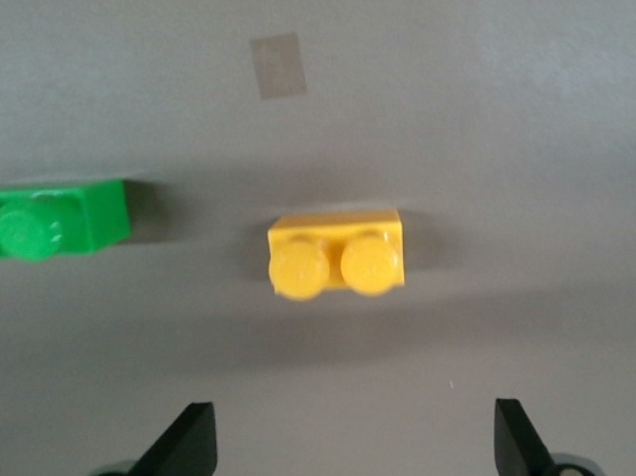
Q1. If you extend the line from the yellow block located at (336, 255) through the green brick located at (57, 220) beyond the green brick located at (57, 220), does it keep heading left or right horizontally? Answer in JSON.
A1. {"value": "left"}

Q2. After spinning the image half a turn, is the green brick located at (57, 220) on the right-hand side? Answer in JSON.
A2. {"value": "yes"}

